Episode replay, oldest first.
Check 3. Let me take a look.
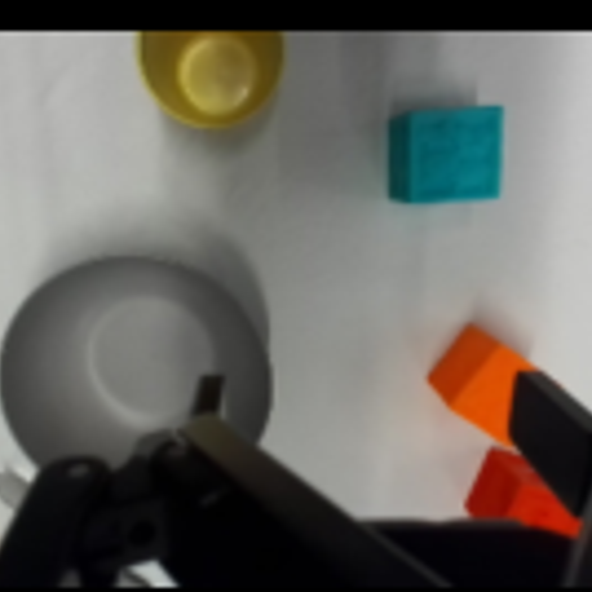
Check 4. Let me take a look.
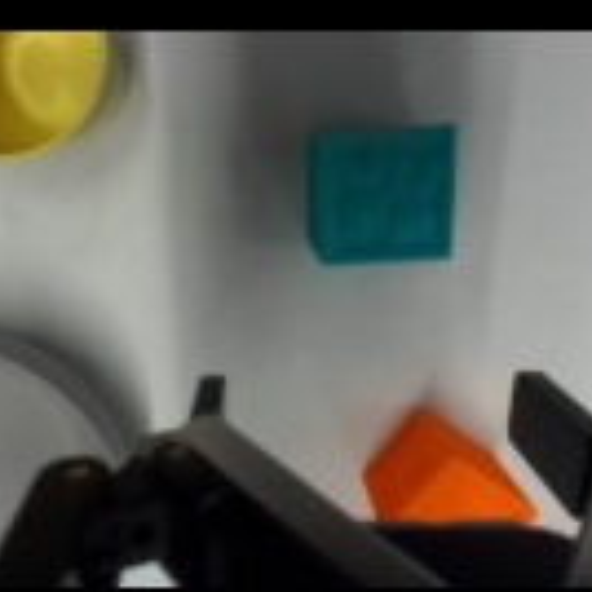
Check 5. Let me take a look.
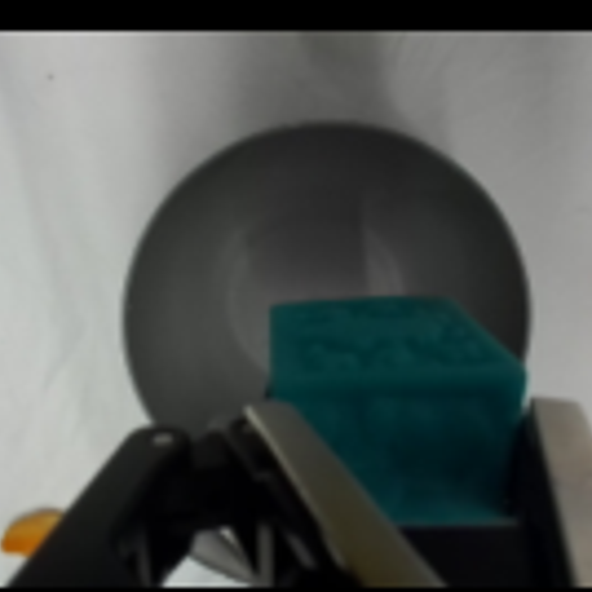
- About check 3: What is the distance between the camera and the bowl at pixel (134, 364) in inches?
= 15.4
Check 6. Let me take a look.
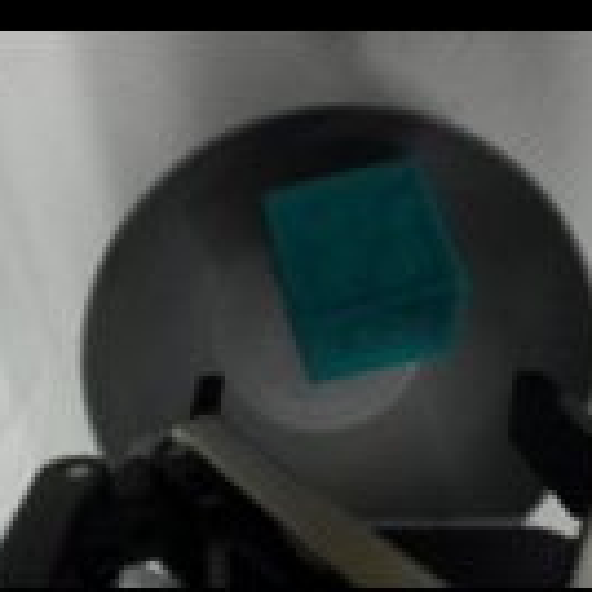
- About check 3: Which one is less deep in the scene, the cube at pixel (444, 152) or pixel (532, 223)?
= cube at pixel (444, 152)
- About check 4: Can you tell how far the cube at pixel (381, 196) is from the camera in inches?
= 8.8
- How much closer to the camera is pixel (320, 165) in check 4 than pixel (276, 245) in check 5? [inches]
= 2.5
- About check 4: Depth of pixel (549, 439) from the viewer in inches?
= 5.3
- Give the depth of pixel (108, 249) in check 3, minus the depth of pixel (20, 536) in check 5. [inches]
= 2.6
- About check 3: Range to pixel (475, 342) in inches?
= 15.4
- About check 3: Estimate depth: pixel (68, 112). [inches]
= 14.1
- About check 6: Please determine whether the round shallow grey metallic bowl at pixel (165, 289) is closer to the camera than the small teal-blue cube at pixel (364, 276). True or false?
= False.
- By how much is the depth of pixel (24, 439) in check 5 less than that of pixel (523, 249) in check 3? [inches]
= 3.9
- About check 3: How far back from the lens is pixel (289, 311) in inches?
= 15.6
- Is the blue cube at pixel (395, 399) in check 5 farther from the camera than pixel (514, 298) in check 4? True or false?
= False.
